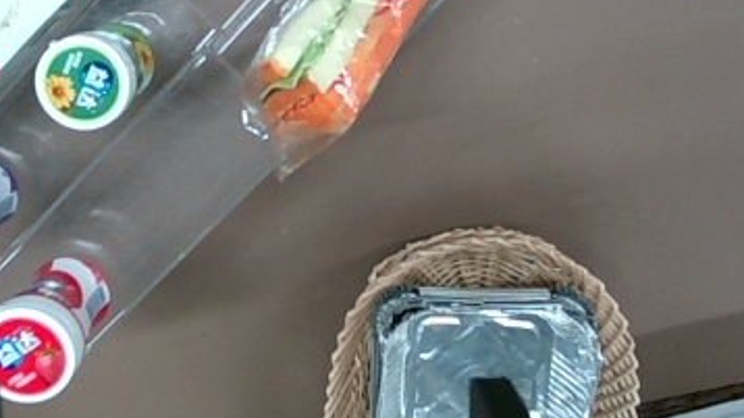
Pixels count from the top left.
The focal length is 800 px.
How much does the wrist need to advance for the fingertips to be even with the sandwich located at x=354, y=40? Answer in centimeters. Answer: around 23.8 cm
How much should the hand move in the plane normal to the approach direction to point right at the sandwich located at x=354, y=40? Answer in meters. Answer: right by 0.037 m; up by 0.057 m
